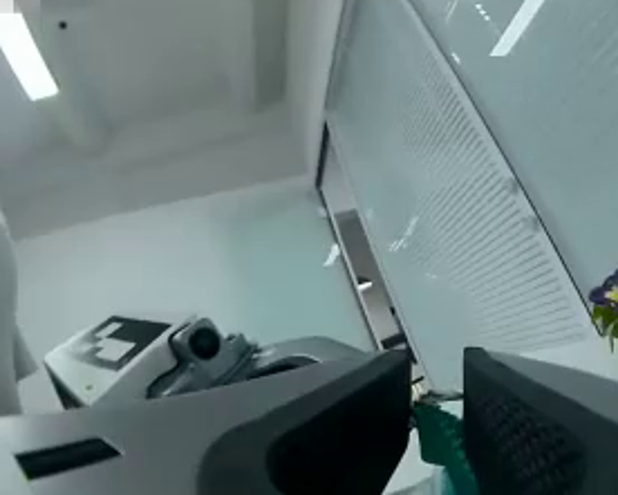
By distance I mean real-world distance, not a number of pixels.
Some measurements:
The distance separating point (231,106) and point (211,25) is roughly 87.9cm.
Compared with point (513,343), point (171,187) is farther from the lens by 212.6cm.
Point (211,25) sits 238.9cm from the camera.
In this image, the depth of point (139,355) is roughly 19.3cm.
